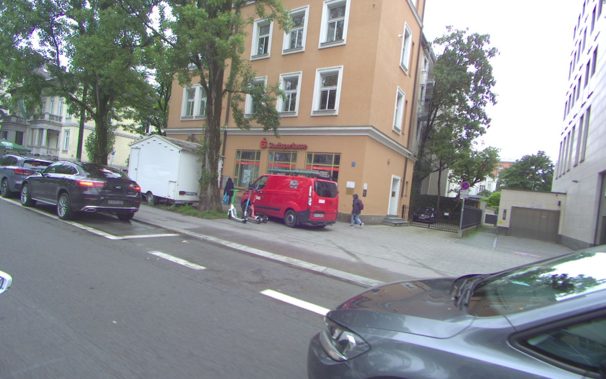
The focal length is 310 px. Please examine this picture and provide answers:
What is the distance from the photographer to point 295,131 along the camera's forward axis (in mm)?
18422

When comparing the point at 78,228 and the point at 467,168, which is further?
the point at 467,168

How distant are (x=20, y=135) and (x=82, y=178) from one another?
53.1 m

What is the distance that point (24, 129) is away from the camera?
43.6m

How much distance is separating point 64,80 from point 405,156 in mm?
20894

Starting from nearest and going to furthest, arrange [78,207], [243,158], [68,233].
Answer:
[68,233], [78,207], [243,158]

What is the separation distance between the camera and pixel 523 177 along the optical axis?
237 feet

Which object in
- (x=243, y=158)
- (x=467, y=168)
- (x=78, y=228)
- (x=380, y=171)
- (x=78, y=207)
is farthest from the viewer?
(x=467, y=168)

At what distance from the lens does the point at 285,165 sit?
18.9 meters

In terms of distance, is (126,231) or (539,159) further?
(539,159)

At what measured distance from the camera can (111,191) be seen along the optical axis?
874cm

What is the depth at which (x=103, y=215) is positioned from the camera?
10.2m

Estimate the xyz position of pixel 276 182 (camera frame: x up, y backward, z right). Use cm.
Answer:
(63, -1294, -116)

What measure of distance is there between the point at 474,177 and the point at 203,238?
111 feet

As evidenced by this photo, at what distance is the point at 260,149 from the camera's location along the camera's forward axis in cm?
1997

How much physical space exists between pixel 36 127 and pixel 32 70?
27.4 m

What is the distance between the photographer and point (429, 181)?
3990cm

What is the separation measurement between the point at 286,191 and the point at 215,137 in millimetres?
3821

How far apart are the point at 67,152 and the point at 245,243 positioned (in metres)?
38.7

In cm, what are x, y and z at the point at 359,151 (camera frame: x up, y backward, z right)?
(235, -1624, 284)

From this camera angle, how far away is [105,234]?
24.1 ft

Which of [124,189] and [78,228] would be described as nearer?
[78,228]

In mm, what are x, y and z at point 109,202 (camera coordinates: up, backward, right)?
(-132, -8627, -5383)
